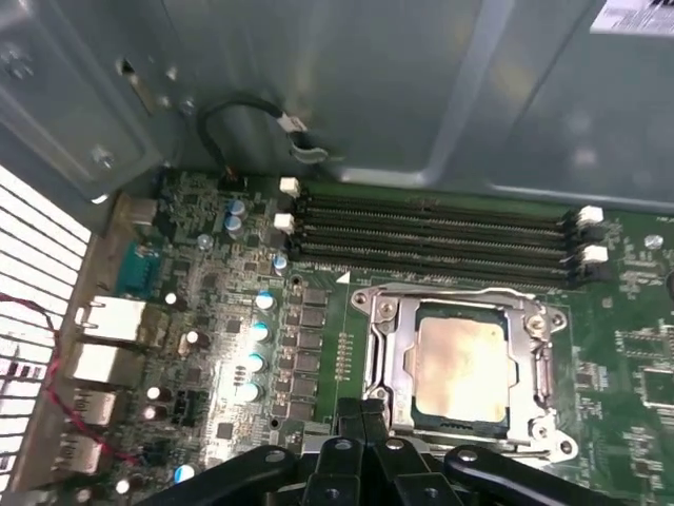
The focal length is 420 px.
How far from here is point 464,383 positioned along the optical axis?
181 millimetres

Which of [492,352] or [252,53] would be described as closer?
[252,53]

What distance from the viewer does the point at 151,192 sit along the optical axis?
0.214 m

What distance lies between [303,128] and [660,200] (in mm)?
182

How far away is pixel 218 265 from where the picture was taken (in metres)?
0.209

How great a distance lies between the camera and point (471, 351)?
0.185 metres

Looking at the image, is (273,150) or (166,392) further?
(273,150)

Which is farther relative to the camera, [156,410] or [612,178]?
[612,178]

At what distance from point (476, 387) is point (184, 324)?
136 millimetres

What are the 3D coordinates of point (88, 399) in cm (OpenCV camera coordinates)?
(-10.2, 5.9, 17.2)

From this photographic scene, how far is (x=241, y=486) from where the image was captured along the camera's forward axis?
0.093 meters

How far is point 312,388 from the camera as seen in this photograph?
184 mm

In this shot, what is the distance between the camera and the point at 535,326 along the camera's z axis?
0.191 m

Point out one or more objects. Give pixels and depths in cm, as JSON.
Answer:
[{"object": "cpu cover", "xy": [442, 298], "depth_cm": 19.9}, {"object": "grey case wall", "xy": [369, 85], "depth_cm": 16.4}]

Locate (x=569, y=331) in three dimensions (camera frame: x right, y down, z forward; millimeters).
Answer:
(111, 35, 196)

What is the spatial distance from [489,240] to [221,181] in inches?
5.64

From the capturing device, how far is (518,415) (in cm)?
17.7

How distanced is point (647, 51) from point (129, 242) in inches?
8.56
